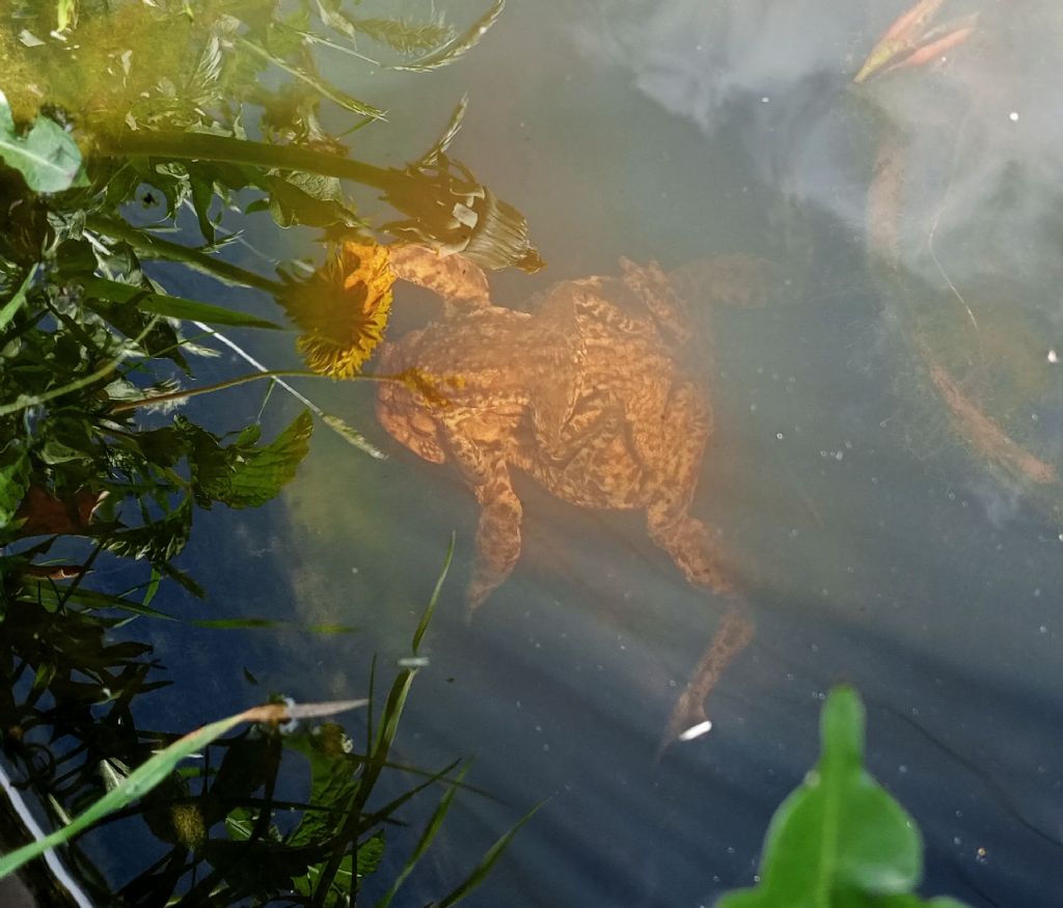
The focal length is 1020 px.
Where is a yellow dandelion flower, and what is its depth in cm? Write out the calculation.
Location: (344, 309)
Opposite edges: (319, 373), (369, 243)
Span in pixels = sqrt((369 - 319)**2 + (373 - 243)**2) = 139 px
Physical span ~ 3.3 cm
Depth = focal length * physical span / span in pixels = 1020 * 3.3 / 139 = 24.2 cm
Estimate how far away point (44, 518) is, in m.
0.213
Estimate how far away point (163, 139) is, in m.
0.191
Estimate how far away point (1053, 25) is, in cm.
28.7
